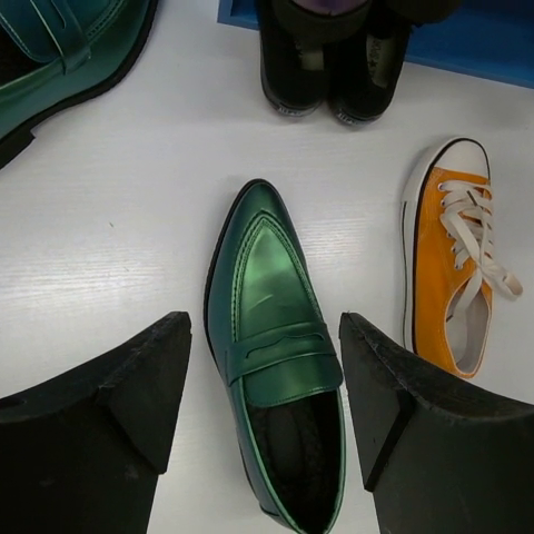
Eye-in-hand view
To reach the dark green leather-look loafer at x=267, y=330, the orange sneaker would have to move horizontally in the image, toward the left.
To place the black shoe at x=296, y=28 at the orange sneaker, the robot would have to move it horizontally to the right in the image.
In image terms, the vertical direction the black shoe must move to reach the orange sneaker is down.
the on-screen vertical direction for getting the black shoe to the dark green leather-look loafer is down
